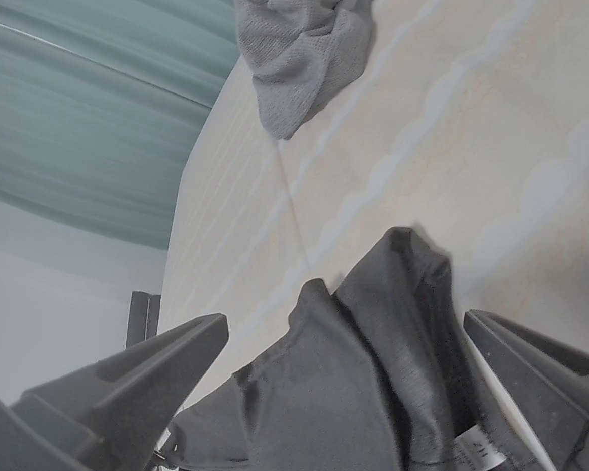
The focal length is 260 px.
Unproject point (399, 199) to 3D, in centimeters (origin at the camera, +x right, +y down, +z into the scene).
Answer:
(5.8, -1.9, 13.4)

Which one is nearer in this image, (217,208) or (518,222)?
(518,222)

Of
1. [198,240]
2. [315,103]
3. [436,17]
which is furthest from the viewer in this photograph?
[198,240]

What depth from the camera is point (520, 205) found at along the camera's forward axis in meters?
0.08

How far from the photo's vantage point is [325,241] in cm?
18.5

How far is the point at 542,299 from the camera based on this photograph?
0.07 metres

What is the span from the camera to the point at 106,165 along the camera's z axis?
1.67 m

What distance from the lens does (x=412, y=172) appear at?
12.9 centimetres

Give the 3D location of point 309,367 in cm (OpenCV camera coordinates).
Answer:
(0.8, 8.8, 16.8)

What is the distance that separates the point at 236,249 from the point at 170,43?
54.53 inches

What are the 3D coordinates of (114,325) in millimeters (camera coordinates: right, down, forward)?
(-1545, 811, 2042)

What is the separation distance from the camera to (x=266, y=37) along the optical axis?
0.20m

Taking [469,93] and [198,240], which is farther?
[198,240]

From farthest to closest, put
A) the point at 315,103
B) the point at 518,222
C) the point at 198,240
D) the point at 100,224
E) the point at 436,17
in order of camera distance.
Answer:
the point at 100,224 > the point at 198,240 > the point at 315,103 > the point at 436,17 > the point at 518,222

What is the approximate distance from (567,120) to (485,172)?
0.138 ft

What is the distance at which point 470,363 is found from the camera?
8.7cm

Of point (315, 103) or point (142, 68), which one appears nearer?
point (315, 103)

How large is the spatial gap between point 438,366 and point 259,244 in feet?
0.69

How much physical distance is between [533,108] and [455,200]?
2.18 inches

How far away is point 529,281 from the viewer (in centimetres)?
7.3

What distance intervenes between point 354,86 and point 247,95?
397 mm

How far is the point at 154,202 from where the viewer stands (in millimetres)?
2046

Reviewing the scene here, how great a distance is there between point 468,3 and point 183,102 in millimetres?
1637
